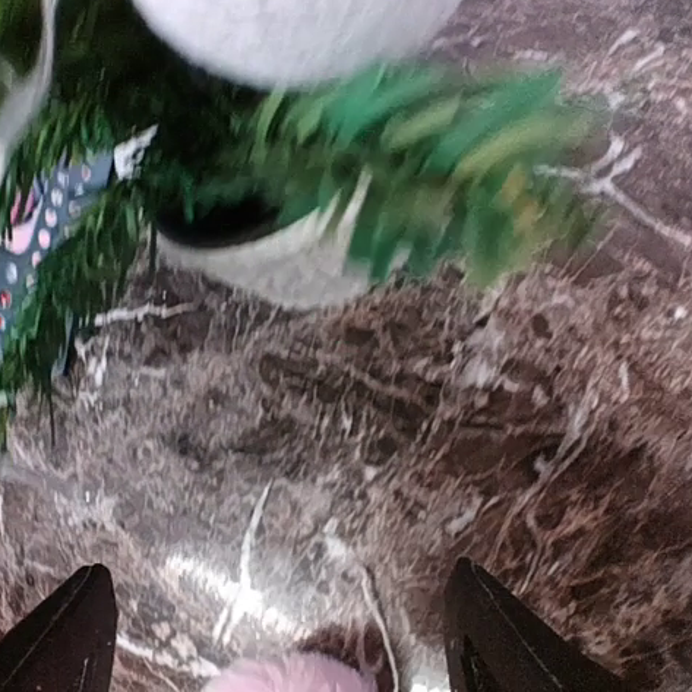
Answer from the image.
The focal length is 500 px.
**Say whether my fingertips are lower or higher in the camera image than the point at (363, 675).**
higher

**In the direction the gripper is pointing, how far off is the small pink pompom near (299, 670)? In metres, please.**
0.028 metres

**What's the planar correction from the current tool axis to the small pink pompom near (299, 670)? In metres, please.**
right 0.008 metres; down 0.091 metres

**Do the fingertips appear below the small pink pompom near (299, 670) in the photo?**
no

